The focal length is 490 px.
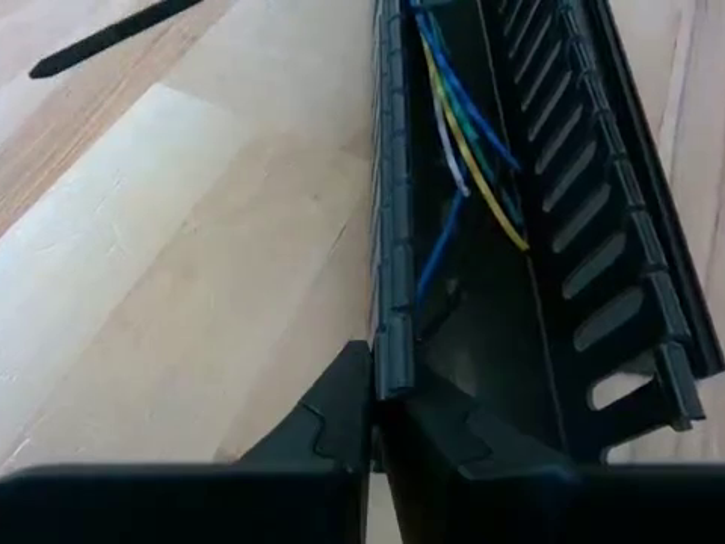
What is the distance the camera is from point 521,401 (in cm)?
14.4

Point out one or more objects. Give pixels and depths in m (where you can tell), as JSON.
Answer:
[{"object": "cables", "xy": [468, 144]}, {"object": "loose black strip", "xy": [114, 37], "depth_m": 0.205}]

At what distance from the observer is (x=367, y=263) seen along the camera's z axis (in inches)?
6.57

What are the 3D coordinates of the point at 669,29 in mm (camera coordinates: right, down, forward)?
(150, -118, 248)

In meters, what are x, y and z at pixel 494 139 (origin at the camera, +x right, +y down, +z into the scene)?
(0.047, -0.048, 0.180)

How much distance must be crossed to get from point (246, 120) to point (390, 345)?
5.41 inches

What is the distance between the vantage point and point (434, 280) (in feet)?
0.528

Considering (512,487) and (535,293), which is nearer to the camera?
(512,487)

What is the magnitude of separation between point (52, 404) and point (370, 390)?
4.15 inches

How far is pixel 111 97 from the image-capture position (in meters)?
0.189

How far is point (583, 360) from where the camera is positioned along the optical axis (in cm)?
13.6

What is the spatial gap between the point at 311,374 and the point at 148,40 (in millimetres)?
164

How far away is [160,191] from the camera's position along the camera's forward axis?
0.171 metres

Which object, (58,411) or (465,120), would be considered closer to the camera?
(58,411)

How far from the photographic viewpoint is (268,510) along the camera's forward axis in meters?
0.034

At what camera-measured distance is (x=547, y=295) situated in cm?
15.7

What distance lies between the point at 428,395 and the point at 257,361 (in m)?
0.081

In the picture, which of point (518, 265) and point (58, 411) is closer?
point (58, 411)
